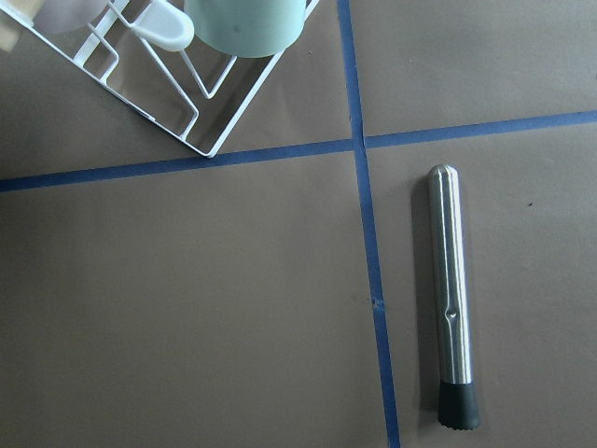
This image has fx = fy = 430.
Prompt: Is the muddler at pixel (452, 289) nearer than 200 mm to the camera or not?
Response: no

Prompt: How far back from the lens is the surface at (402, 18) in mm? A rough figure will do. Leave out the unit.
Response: 355

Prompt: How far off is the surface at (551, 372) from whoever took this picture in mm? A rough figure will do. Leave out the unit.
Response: 361

